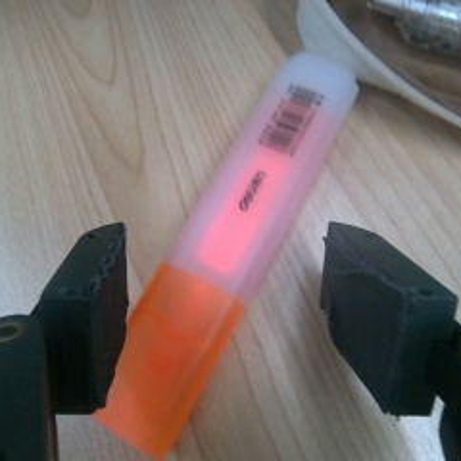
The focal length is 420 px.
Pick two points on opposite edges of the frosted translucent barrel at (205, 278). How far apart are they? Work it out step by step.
Actual span ≈ 11.9 cm
Opposite edges: (121, 438), (323, 58)
Span in the image = √((323 − 121)² + (438 − 58)²) = 430 px
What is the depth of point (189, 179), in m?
0.132
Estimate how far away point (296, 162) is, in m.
0.114
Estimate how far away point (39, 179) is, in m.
0.139
